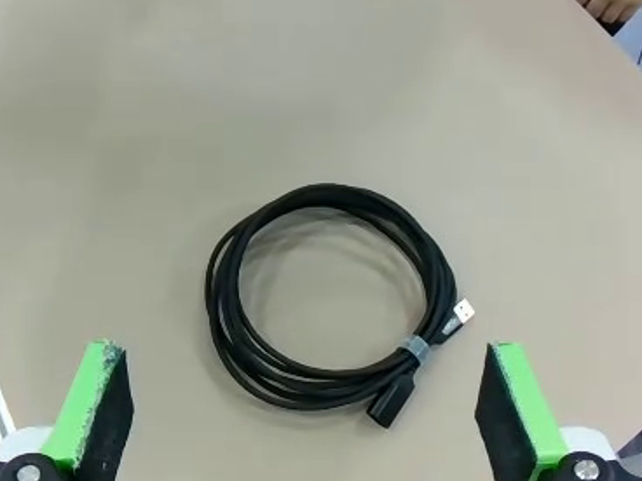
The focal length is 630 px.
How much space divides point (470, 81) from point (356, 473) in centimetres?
32.3

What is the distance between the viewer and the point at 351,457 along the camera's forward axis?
1.181 feet

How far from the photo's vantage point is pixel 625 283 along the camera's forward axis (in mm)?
435

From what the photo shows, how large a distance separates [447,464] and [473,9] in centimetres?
39.9

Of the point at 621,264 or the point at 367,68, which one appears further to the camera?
the point at 367,68

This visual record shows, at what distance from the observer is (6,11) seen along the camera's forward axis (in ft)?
1.593

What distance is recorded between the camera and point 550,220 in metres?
0.452

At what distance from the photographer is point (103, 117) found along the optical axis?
0.446m

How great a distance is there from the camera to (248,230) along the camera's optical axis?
1.289ft

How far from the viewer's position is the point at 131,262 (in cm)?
39.7

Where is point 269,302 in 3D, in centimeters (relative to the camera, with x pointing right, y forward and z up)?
(-3.2, 39.7, -3.9)

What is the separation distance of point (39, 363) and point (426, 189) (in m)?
0.289

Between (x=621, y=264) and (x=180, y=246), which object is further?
(x=621, y=264)

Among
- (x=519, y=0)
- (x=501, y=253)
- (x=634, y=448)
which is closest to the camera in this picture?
(x=501, y=253)

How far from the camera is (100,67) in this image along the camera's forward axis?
46.7 centimetres

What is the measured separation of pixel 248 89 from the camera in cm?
47.1

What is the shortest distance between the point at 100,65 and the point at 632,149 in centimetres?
45.0

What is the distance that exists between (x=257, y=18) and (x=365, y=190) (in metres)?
0.196

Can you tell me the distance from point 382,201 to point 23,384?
26.1 centimetres

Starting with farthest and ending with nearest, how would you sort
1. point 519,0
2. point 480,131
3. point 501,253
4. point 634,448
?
point 634,448
point 519,0
point 480,131
point 501,253

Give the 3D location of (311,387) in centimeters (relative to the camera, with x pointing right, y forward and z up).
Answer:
(-0.5, 36.3, -8.6)

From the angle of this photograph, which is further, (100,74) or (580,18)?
(580,18)

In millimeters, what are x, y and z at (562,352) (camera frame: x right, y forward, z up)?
(165, 405, -78)
